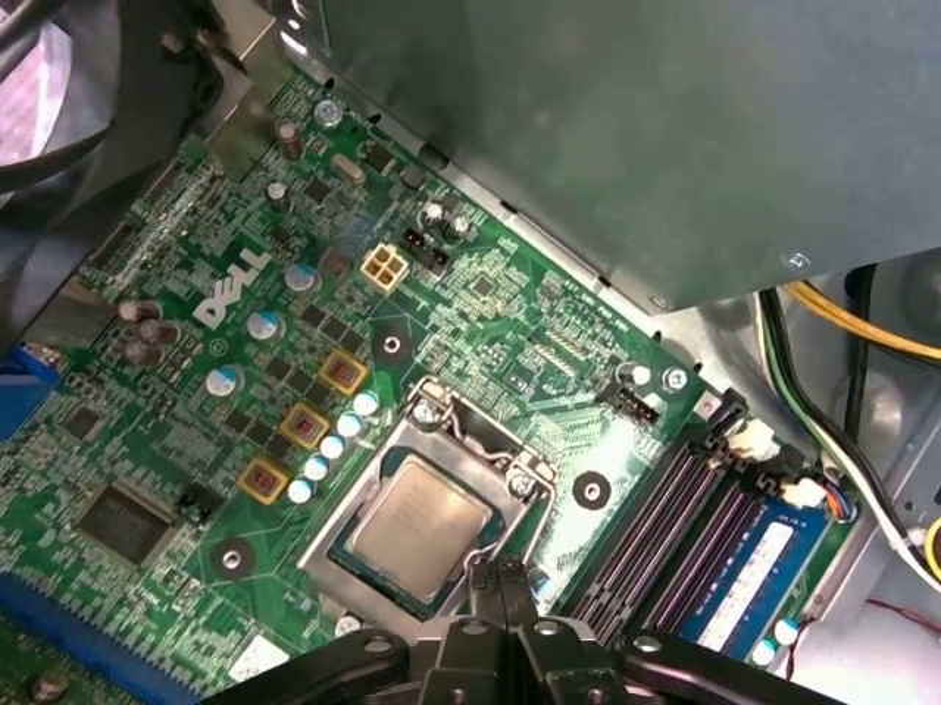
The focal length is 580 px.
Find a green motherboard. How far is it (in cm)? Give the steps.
Pixel: (485, 319)
Endpoints: (150, 662), (487, 214)
Span in pixels = sqrt((487 - 150)**2 + (662 - 214)**2) = 561 px
True span ~ 15.9 cm
Distance = focal length * true span / span in pixels = 580 * 15.9 / 561 = 16.4 cm
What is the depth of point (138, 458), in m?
0.16
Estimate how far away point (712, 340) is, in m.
0.20
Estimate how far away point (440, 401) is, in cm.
17.0
